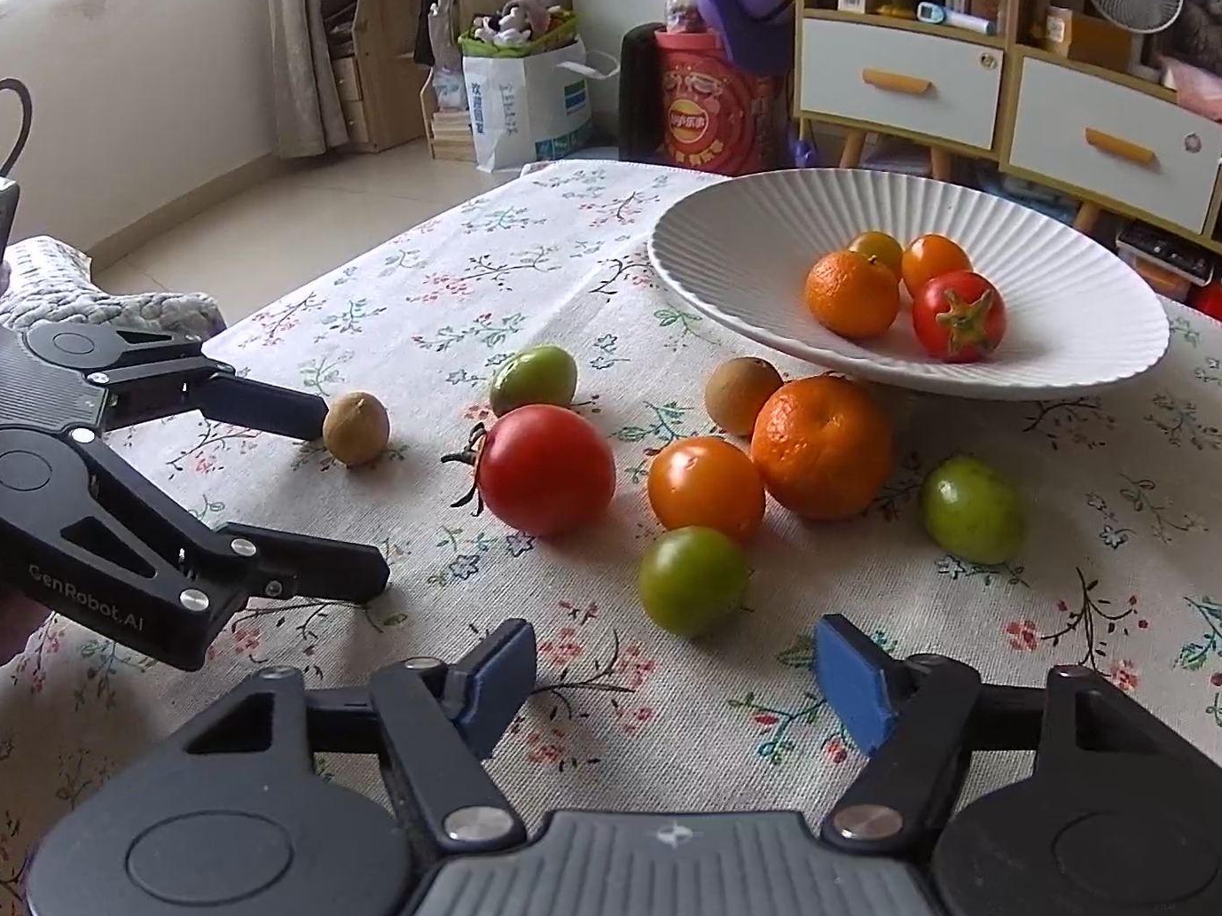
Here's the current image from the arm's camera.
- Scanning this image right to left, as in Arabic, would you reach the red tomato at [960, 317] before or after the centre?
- Before.
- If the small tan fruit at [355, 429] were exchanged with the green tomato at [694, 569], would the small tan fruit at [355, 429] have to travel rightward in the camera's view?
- Yes.
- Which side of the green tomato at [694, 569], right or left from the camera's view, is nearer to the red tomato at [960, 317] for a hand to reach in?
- Right.
